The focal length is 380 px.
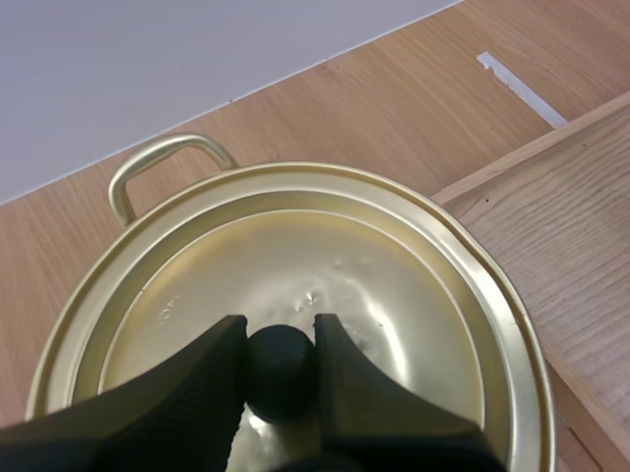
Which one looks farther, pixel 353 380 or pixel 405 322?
pixel 405 322

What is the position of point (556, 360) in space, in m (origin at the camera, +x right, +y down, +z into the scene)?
(0.108, 0.058, 0.174)

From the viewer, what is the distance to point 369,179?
156 millimetres

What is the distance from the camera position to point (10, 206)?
0.251 meters

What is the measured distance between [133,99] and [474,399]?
29.5cm

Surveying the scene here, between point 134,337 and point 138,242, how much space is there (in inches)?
1.45

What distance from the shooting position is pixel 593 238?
21.5cm

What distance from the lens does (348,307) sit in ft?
0.455

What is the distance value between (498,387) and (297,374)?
0.069 meters

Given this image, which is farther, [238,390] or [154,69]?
[154,69]

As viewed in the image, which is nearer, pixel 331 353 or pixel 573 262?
pixel 331 353

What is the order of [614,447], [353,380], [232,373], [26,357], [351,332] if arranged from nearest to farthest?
[353,380] → [232,373] → [351,332] → [614,447] → [26,357]

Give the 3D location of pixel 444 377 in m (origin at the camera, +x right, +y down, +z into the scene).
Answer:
(0.041, 0.048, 0.127)

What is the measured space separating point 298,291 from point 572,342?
148 millimetres

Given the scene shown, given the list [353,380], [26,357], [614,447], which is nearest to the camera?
[353,380]

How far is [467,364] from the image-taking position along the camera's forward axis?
12.9 cm

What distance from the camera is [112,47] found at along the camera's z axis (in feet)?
1.034

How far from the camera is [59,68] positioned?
0.306 meters

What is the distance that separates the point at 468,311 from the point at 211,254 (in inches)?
3.94

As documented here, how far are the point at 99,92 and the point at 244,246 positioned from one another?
8.93 inches

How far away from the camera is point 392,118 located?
0.270 metres

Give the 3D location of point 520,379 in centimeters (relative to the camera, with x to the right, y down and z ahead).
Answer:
(6.5, 4.7, 12.4)

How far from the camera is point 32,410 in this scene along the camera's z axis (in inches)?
5.06
